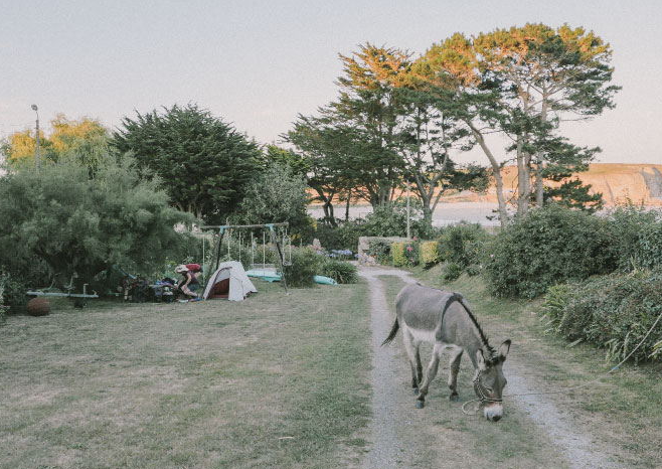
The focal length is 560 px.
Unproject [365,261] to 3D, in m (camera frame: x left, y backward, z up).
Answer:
(-2.43, -39.41, -1.89)

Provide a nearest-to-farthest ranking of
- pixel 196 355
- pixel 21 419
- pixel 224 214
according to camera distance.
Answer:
pixel 21 419 < pixel 196 355 < pixel 224 214

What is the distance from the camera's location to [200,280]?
20573mm

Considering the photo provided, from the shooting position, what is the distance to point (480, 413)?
21.9ft

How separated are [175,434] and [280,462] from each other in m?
1.35

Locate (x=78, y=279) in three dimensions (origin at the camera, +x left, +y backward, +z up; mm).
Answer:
(7925, -17121, -1407)

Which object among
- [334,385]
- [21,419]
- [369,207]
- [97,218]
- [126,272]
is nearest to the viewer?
[21,419]

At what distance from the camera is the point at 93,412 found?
652cm

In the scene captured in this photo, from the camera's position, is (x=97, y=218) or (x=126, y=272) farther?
(x=126, y=272)

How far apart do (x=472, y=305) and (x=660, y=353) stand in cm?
801

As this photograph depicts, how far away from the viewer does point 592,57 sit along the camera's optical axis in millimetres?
35374

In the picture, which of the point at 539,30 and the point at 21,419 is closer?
the point at 21,419

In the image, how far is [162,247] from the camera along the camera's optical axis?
17040 mm

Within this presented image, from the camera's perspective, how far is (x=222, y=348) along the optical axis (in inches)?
413

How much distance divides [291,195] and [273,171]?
2.81 m

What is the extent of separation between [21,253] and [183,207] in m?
26.5

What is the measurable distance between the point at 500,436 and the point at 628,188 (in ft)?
35.8

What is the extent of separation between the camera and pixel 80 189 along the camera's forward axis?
15.6m

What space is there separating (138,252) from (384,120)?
34258 mm

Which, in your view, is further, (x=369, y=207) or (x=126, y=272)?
(x=369, y=207)

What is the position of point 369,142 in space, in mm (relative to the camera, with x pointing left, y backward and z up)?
(-3179, -46372, 7620)

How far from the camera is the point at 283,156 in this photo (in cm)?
5418

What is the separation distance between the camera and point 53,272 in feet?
55.1
